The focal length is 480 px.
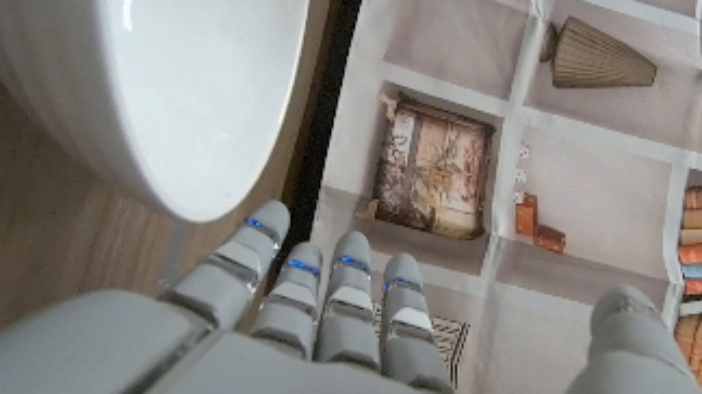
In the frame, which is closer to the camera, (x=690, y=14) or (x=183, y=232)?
(x=183, y=232)

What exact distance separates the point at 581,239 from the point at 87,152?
0.476 m

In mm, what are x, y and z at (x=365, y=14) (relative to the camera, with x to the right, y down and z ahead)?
(21, -180, 547)

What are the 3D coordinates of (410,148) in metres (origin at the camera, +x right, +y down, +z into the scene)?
(0.067, -0.047, 0.519)

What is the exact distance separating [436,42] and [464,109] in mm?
75

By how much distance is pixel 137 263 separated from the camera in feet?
0.869

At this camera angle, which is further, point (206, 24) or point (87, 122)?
point (206, 24)

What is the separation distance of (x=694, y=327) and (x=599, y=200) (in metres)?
0.165

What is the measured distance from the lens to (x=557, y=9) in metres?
0.539

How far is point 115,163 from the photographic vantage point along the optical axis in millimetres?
124

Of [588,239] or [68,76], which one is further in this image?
[588,239]

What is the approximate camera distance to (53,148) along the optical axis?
0.197 metres

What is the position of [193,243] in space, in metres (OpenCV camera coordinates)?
(-0.094, 0.029, 0.325)

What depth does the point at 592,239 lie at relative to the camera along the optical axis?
1.593 ft

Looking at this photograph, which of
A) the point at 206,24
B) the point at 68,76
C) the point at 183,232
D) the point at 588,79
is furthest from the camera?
the point at 588,79

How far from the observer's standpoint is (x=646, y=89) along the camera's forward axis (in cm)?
52.0

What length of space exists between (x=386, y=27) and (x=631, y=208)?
1.081 ft

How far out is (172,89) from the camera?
0.190 metres

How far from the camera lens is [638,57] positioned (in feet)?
1.718

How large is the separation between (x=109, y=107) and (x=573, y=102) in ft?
1.718

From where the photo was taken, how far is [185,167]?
6.51 inches

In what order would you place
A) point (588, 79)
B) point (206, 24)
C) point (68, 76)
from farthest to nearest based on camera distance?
point (588, 79)
point (206, 24)
point (68, 76)

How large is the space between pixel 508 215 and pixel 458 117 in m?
0.115
